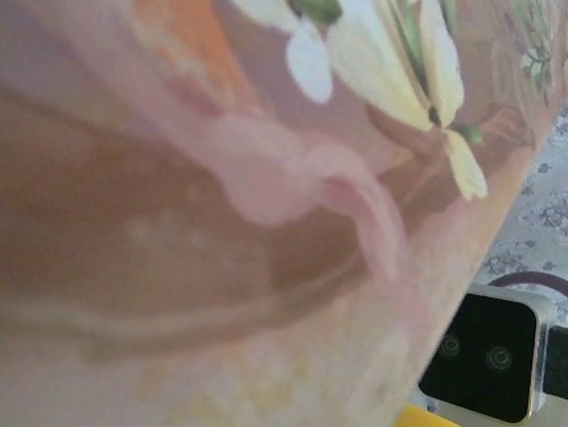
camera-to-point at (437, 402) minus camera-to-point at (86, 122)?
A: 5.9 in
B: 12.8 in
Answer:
A
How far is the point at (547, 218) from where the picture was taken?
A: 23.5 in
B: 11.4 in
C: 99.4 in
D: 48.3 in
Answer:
A
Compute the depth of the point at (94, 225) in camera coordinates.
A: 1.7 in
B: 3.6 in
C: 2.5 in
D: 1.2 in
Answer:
A
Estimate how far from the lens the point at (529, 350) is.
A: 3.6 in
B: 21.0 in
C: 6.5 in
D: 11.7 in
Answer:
C
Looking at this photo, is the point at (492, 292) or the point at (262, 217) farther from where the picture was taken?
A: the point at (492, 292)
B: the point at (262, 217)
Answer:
A
